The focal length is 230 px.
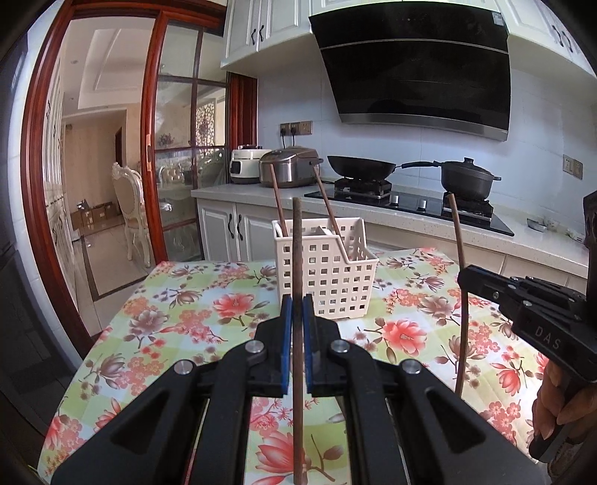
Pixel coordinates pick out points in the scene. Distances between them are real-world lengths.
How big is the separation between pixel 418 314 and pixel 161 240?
140.1 cm

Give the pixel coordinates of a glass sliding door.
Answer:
(179,149)

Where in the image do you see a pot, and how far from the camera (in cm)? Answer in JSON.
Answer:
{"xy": [466, 179], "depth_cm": 63.7}

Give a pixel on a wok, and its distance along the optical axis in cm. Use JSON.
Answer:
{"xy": [360, 166], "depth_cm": 84.5}

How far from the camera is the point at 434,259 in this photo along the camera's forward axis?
0.567 metres

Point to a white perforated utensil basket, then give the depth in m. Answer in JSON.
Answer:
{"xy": [328, 283], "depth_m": 0.322}

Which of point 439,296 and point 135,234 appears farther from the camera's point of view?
point 135,234

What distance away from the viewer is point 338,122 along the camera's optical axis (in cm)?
122.0

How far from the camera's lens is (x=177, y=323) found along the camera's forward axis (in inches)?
13.13

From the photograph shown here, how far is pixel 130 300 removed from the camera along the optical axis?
14.76 inches

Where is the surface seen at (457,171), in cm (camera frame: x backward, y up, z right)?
(-65.7, 26.9, 58.0)

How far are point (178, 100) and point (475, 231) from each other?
1.680 m

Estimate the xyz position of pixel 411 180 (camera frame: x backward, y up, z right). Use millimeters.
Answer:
(-1092, 345, 609)

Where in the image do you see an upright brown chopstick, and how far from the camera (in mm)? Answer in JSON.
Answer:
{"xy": [297, 261], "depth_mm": 138}

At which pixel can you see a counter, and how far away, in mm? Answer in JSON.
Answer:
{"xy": [392, 212], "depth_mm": 667}

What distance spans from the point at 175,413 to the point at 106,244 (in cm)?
384.9

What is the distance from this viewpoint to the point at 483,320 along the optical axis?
310 mm

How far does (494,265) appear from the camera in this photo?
50.3 centimetres

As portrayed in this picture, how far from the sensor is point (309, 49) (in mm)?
940

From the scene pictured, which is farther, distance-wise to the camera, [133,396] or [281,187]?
[281,187]

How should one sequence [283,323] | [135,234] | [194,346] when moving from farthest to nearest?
[135,234] > [194,346] > [283,323]

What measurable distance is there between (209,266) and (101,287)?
2.026 meters

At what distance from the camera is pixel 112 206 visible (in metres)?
4.008
